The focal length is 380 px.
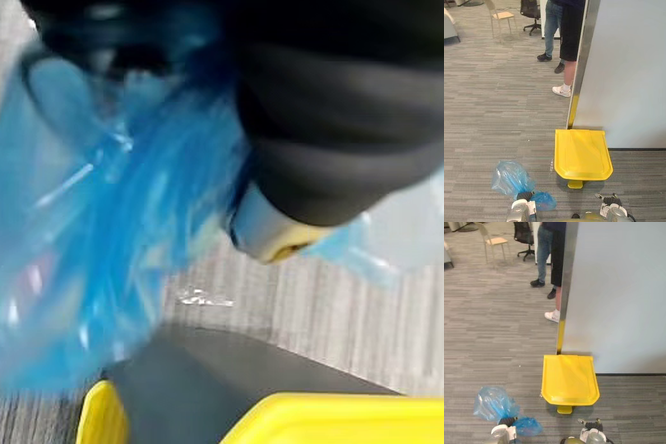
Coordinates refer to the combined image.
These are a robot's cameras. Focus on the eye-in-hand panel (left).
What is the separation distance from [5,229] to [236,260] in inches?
25.40

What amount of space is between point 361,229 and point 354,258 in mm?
10

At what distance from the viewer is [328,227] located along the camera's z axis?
0.084 m

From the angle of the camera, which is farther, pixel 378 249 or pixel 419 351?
pixel 419 351

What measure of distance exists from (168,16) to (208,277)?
0.639 m

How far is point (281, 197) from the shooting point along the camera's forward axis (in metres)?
0.077

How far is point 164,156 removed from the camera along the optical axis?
91 mm

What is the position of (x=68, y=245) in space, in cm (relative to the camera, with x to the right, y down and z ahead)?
(-3.9, 0.6, 9.5)

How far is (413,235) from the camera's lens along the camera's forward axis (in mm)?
137

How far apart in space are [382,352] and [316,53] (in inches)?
38.81

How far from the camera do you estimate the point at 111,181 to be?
0.300 ft

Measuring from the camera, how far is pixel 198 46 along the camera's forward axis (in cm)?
7.9

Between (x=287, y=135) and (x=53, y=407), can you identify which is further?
(x=53, y=407)

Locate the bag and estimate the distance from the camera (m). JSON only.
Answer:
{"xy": [83, 244], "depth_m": 0.096}

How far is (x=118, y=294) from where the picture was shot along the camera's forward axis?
4.13 inches

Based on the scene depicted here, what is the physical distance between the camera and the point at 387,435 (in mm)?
282

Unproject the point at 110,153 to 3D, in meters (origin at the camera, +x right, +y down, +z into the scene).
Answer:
(-0.026, -0.016, 0.089)

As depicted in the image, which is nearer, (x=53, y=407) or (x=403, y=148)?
(x=403, y=148)
